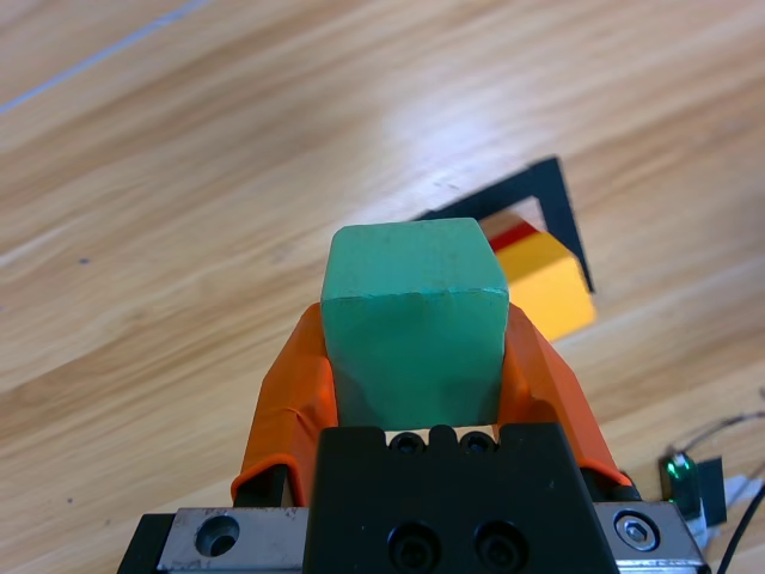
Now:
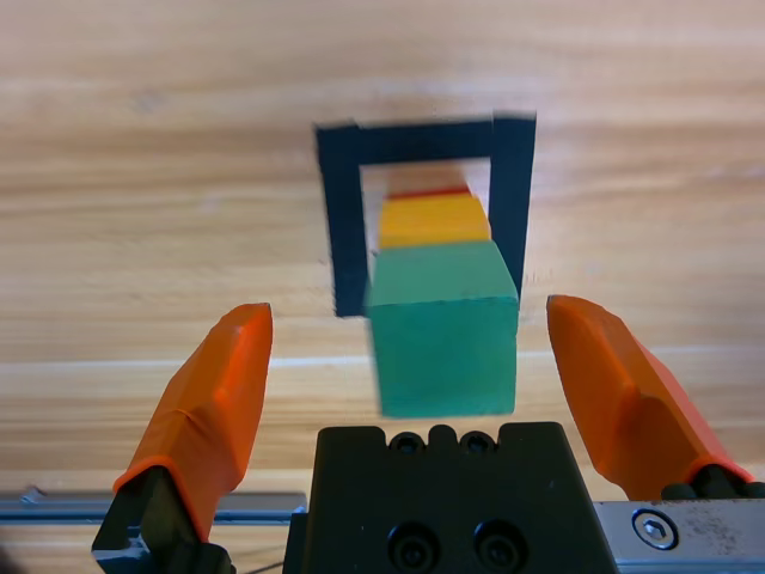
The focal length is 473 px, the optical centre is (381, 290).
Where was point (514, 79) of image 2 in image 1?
[533, 137]
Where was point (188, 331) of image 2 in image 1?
hidden
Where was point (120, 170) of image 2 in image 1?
[272, 307]
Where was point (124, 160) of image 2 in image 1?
[274, 299]
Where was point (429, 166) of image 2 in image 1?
[493, 218]
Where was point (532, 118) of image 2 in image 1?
[554, 157]
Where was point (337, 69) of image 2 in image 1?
[407, 180]
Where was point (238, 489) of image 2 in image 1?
hidden
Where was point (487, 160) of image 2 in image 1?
[532, 198]
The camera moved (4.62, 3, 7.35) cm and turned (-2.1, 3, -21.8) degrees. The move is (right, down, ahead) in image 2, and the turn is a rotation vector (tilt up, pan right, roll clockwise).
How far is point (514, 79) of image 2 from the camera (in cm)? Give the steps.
Match in image 1: (533, 137)
Lens distortion: small
With the camera's turn undone = (533, 137) rotated by (2.1, -3, 21.8) degrees = (557, 184)
Disparity in y = 184 - 79 = 105 px
Pixels from centre = 184 - 290 = -106 px
Depth = (focal length × move down - pixels from centre × move ahead) / disparity = (473 × 3 - (-106) × 7.35) / 105 = (1419 - (-779.1)) / 105 = 2198.1 / 105 = 20.9 cm
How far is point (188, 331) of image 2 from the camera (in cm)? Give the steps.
Match in image 1: hidden, so can't triangulate
Estimated depth ≈ 27.4 cm
